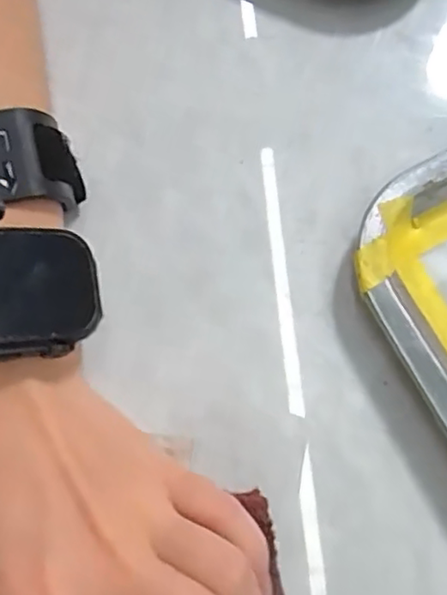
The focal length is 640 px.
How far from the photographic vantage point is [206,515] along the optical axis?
0.727ft

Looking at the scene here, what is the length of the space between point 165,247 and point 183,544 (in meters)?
0.113

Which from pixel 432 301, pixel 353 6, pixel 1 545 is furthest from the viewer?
pixel 353 6

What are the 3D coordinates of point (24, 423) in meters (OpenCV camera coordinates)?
(-0.064, 0.039, 0.219)

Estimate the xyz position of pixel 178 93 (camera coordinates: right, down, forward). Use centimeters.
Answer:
(-2.1, -9.5, 28.9)

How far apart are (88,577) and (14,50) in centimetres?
19.3

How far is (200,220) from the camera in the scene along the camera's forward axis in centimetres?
27.2

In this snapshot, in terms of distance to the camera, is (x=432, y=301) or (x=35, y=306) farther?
(x=432, y=301)

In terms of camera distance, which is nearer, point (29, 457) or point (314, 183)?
point (29, 457)

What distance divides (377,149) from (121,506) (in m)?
0.175

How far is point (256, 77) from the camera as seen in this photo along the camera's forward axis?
0.939ft

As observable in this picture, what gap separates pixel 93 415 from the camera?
237 millimetres

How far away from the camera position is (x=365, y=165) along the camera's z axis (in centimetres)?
27.4

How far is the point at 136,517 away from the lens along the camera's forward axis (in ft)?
0.712

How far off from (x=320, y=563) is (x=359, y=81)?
19.7cm

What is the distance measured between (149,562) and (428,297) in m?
0.137

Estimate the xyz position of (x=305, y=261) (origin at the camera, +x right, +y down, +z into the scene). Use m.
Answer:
(0.034, -0.016, 0.264)

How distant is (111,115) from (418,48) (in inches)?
5.72

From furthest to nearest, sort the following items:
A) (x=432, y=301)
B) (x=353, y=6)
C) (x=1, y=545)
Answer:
(x=353, y=6) > (x=432, y=301) > (x=1, y=545)

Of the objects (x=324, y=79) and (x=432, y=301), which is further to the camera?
(x=324, y=79)

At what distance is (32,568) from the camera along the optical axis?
0.201 metres

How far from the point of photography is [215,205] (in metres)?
0.272

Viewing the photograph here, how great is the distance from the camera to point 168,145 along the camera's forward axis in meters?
0.281
